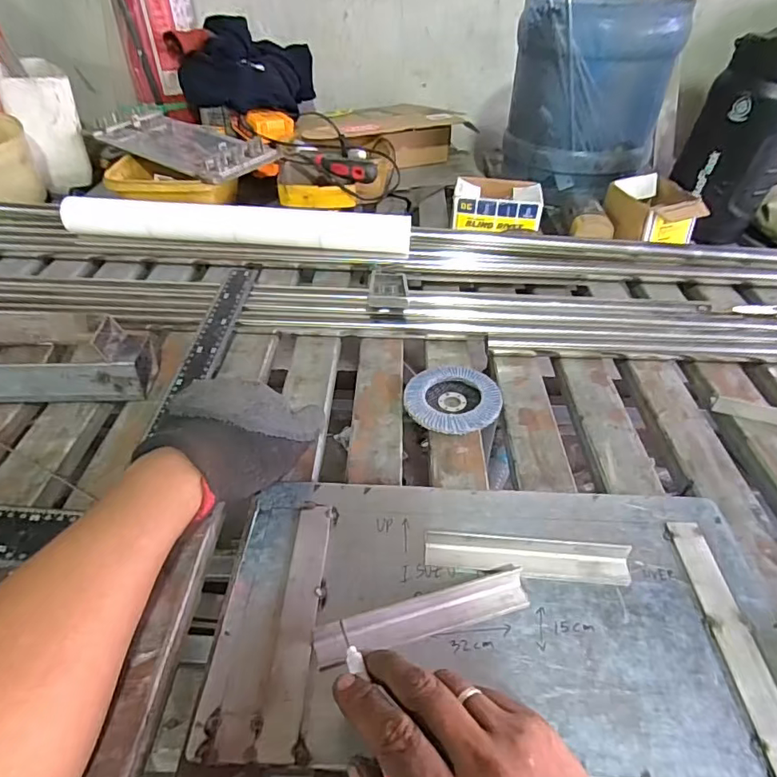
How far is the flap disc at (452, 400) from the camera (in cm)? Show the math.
Opposite edges: (403, 400), (503, 400)
True size ≈ 10.2 cm
Size in the image = 503 − 403 = 100 px
Focal length ≈ 520 px
Distance from the camera = focal length × true size / size in the image = 520 × 10.2 / 100 = 53.0 cm
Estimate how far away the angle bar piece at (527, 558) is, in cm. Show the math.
Opposite edges: (424, 550), (628, 566)
True size ≈ 15.3 cm
Size in the image = √((628 − 424)² + (566 − 550)²) = 205 px
Distance from the camera = focal length × true size / size in the image = 520 × 15.3 / 205 = 38.8 cm
